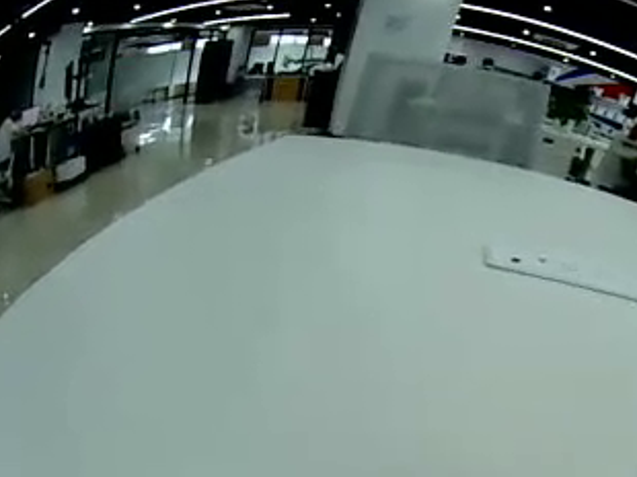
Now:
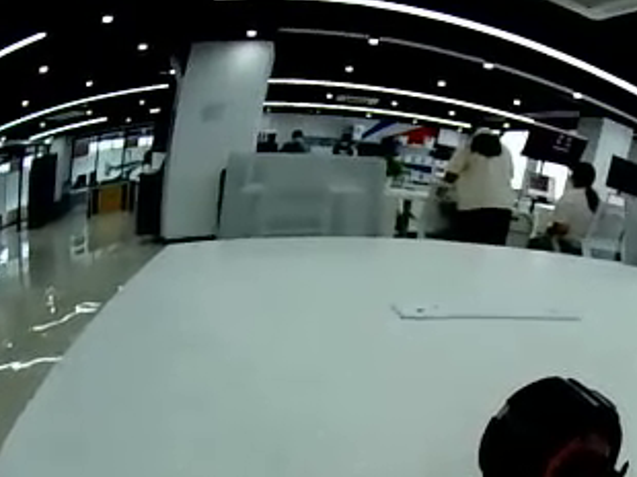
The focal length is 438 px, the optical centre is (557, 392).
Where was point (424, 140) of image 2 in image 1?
[619, 97]
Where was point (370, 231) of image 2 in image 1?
[518, 160]
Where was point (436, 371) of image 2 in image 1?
[476, 354]
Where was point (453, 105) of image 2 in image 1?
out of view
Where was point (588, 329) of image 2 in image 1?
out of view
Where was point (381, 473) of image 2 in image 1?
out of view
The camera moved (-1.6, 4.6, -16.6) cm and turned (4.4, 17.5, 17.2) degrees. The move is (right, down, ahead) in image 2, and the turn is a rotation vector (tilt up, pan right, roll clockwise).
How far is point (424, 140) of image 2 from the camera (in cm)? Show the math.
Same point in image 1: (619, 97)
Lens distortion: too large to triangulate
Depth ≈ 570.6 cm
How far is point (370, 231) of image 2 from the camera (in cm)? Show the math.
Same point in image 1: (518, 160)
Lens distortion: too large to triangulate
Depth ≈ 102.4 cm
